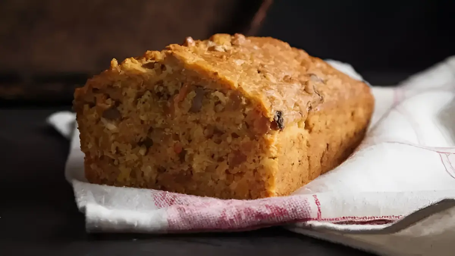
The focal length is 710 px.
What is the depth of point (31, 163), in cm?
44.1
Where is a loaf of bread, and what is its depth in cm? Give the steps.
Position in the image: (219, 118)
Opposite edges: (78, 125), (371, 111)
Apparent size = sqrt((371 - 78)^2 + (125 - 111)^2) = 293 px
Actual size: about 16.0 cm
Depth = focal length * actual size / apparent size = 710 * 16.0 / 293 = 38.8 cm
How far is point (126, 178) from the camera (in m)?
0.399
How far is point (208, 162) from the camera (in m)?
0.379
